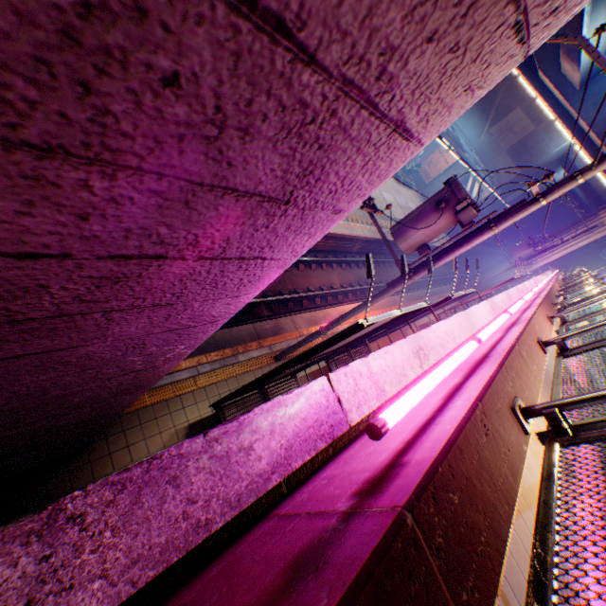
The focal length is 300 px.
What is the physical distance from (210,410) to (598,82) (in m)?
31.1

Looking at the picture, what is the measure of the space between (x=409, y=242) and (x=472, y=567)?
624 centimetres

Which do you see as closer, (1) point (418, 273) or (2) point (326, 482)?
(2) point (326, 482)

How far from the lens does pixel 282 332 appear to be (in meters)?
11.1

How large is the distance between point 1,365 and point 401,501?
1.78 metres

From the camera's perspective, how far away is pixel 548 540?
1312mm

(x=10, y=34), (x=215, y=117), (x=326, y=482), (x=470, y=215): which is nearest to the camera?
(x=10, y=34)

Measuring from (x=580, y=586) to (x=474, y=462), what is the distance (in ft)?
17.1

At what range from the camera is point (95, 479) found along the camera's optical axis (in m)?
5.92

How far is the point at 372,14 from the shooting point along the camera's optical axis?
2.09ft

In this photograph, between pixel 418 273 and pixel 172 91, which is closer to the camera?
pixel 172 91

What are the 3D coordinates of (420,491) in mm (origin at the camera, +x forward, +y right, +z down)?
(1163, 453, 725)

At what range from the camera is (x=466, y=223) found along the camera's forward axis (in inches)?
239

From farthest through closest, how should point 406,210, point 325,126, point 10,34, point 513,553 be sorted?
point 406,210
point 513,553
point 325,126
point 10,34

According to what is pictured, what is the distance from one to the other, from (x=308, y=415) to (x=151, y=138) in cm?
174

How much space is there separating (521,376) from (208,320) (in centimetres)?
284

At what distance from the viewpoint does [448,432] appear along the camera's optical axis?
158 centimetres

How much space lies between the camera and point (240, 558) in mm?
1260

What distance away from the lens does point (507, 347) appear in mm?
3150

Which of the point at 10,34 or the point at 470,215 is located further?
the point at 470,215

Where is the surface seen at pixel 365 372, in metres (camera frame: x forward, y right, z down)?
(2.59, 0.53, 0.59)

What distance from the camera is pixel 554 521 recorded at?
4.67 feet

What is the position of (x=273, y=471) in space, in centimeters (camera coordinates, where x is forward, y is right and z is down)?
(164, -16, 91)
